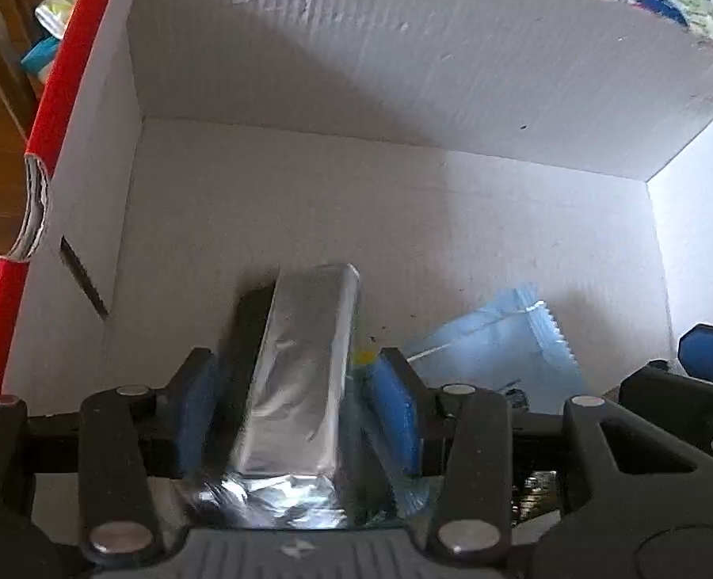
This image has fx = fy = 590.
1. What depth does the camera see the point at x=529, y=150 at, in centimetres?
27.7 centimetres.
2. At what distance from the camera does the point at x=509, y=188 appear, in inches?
The point at x=509, y=188 sits about 11.0 inches away.
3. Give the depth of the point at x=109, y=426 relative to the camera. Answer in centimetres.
That's 8.5 centimetres.
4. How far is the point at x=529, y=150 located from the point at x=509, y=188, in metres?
0.021 metres
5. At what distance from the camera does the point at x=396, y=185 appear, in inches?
I'd estimate 10.5 inches.
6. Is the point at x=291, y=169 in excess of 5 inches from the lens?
yes
